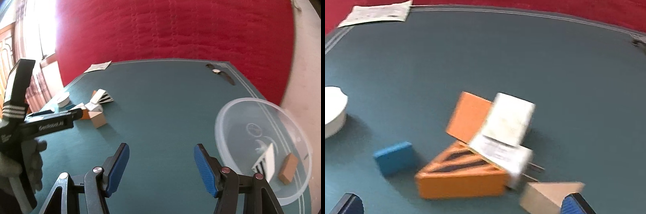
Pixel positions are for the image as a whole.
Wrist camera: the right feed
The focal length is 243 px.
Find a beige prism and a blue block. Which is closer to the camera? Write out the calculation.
Beige prism: at (545, 197), depth ≈ 13.9 cm
Blue block: at (395, 157), depth ≈ 17.2 cm
Comparison: 13.9 < 17.2
Closer to the camera: beige prism
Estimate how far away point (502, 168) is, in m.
0.153
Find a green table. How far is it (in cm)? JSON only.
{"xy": [580, 68], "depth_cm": 30.9}
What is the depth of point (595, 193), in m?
0.168
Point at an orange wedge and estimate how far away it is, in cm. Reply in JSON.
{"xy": [462, 178], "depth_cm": 15.3}
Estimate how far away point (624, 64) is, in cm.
33.2
